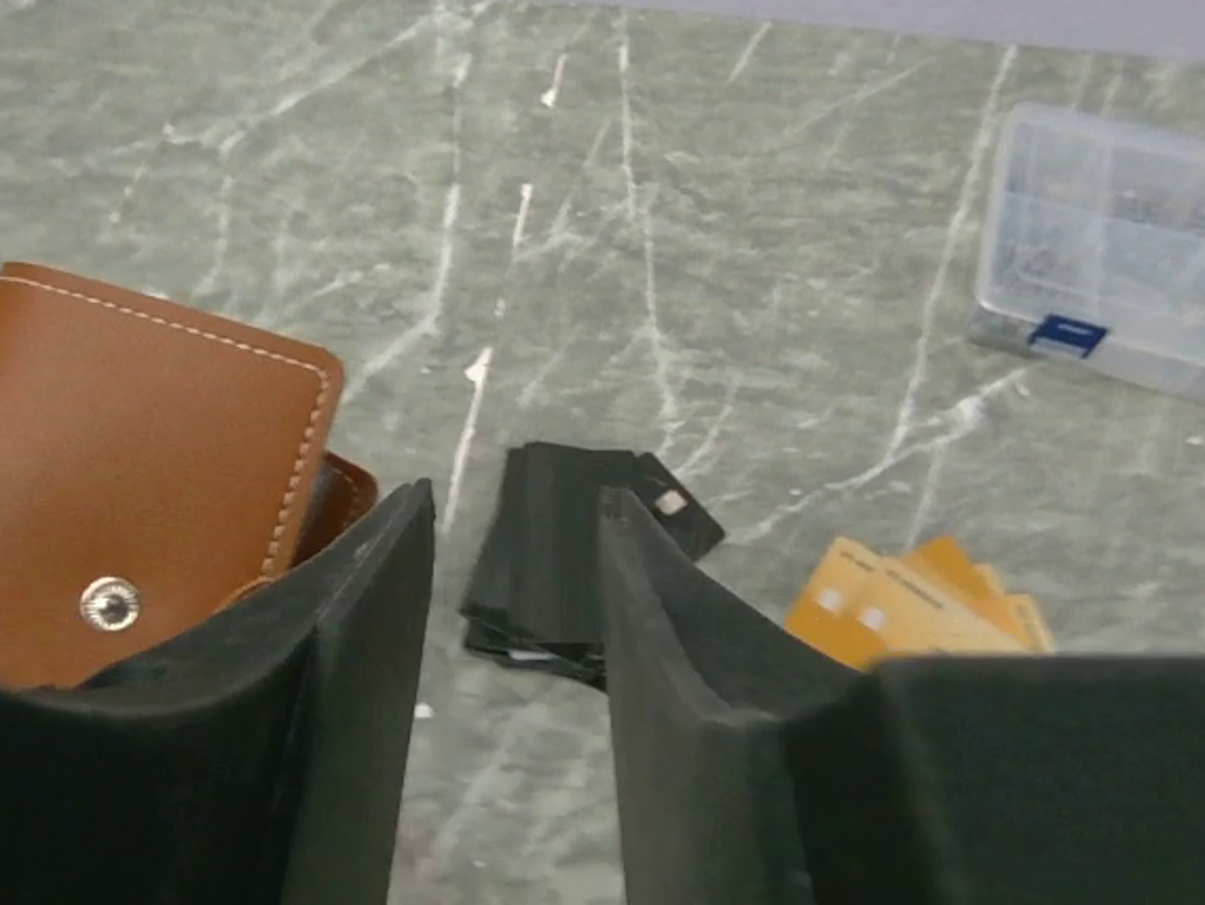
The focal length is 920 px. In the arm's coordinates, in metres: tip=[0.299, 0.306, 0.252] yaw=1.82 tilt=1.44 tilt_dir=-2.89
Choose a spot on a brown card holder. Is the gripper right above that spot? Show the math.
Brown card holder: at (110, 481)
Spot straight below the gripper: (575, 781)
Offset right in the picture ≈ -0.067 m
Offset up in the picture ≈ 0.006 m
Picture right, in the arm's axes = (cos(yaw), sin(yaw)) = (cos(1.82), sin(1.82)) = (-0.247, 0.969)
Picture up, in the arm's axes = (-sin(yaw), cos(yaw)) = (-0.969, -0.247)
Move = offset right × picture right + offset up × picture up = -0.067 × (-0.247, 0.969) + 0.006 × (-0.969, -0.247) = (0.011, -0.066) m
Target = tip + move = (0.299, 0.306) + (0.011, -0.066) = (0.310, 0.240) m
Length of the move = √(0.011² + (-0.066)²) = 0.067 m
Lined up (within 0.02 m)? 0.067 ≥ 0.02, so no
